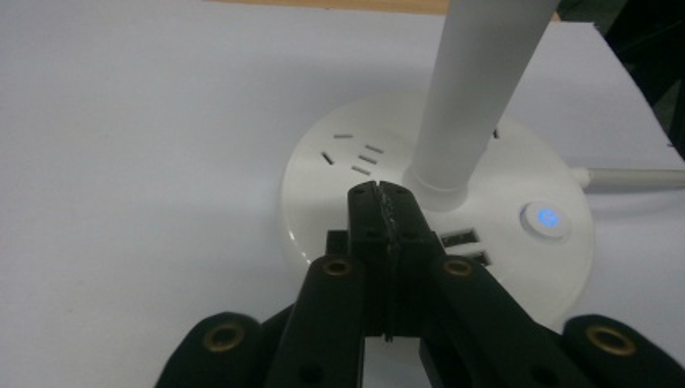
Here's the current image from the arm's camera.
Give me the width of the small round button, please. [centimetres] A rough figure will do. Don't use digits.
Two centimetres.
